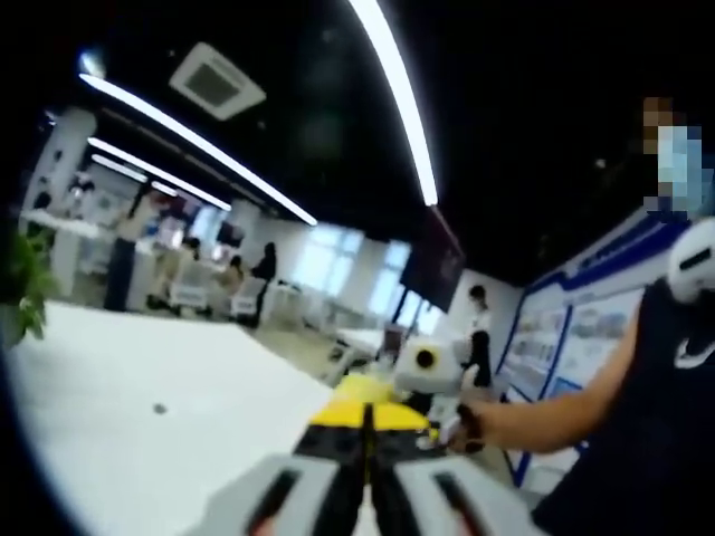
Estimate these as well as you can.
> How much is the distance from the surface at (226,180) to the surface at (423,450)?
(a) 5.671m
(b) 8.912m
(a)
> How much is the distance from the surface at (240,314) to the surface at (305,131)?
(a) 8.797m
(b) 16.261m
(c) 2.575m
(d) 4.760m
(c)
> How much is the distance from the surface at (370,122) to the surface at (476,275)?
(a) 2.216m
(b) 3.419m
(b)
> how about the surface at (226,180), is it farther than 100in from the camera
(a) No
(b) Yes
(b)
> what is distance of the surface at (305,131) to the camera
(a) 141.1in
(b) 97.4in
(b)
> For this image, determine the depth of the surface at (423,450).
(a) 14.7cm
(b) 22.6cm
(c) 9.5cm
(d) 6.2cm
(d)
